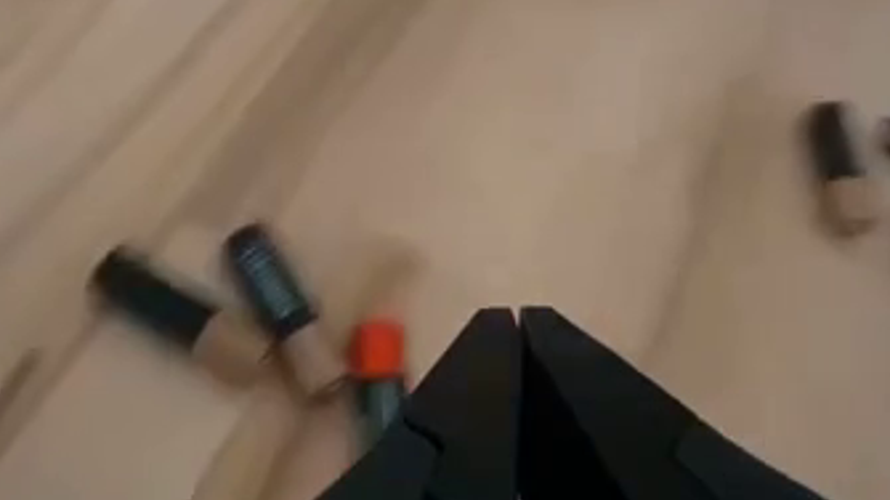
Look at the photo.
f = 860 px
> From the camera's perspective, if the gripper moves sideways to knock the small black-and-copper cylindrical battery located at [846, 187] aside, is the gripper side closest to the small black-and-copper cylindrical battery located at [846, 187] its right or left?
Right
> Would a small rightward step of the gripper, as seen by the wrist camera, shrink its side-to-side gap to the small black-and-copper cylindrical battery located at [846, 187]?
Yes
